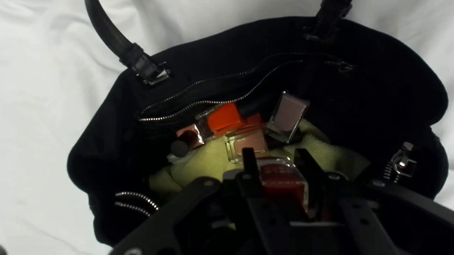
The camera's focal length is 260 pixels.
> Does the width of the nail polish bottle at (292, 106) exceed 5.9 cm? (yes/no)
no
> If I'm looking through this camera, how far away is the bag at (320, 57)? A rough figure will do. Use a full sentence.
The distance between the lens and the bag at (320, 57) is 22 cm.
> If I drew a straight line from the nail polish bottle at (292, 106) to the bag at (320, 57), how long would it be? A rough figure will do. Use a full sentence.
Going straight from the nail polish bottle at (292, 106) to the bag at (320, 57) covers 5 cm.
> distance camera the nail polish bottle at (292, 106)
A rough figure will do. Use a full sentence.
The estimated depth of the nail polish bottle at (292, 106) from the camera is 23 cm.
